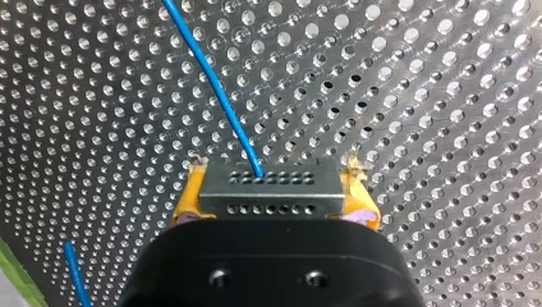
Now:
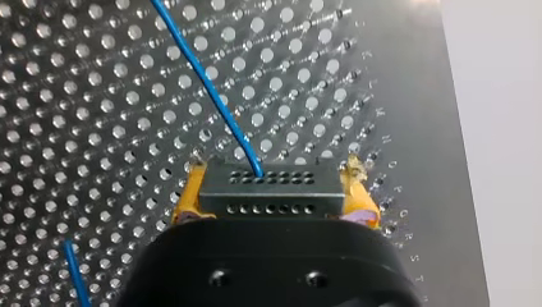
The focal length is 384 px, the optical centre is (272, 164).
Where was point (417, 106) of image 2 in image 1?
out of view
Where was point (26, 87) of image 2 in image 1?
out of view
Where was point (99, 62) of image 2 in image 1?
out of view
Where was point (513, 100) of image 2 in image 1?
out of view
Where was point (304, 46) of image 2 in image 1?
out of view
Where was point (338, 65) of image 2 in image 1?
out of view
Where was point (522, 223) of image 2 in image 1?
out of view
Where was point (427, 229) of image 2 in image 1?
out of view
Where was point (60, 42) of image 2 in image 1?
out of view
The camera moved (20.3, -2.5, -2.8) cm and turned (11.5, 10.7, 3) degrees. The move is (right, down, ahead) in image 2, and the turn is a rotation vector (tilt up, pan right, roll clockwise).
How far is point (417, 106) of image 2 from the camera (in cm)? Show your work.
In image 1: out of view, so can't triangulate
Depth ~ 28.7 cm
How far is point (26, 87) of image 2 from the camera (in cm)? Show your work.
In image 1: out of view, so can't triangulate
Depth ~ 27.4 cm
